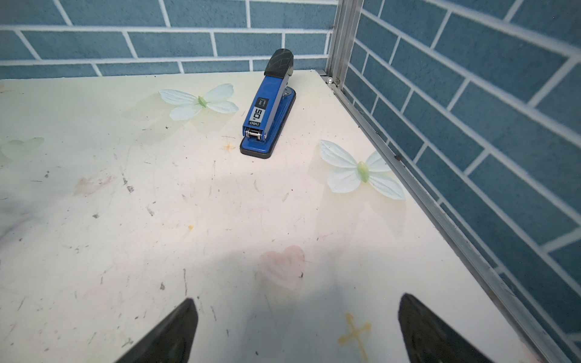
So is the blue stapler at [267, 106] further from the camera than 50 cm, would you say? Return a boolean. False
depth from camera for point [123, 314]
Use a full sentence. Point [123, 314] is at a depth of 13.6 cm.
how far apart point [430, 93] and the blue stapler at [267, 106]
Use a full sentence. From point [430, 93] to the blue stapler at [267, 106] it is 21.2 cm.
I want to know how far point [486, 127] is from point [290, 318]. Use a full sentence. The Euclidean distance from point [486, 127] to point [290, 318] measures 26.1 cm.
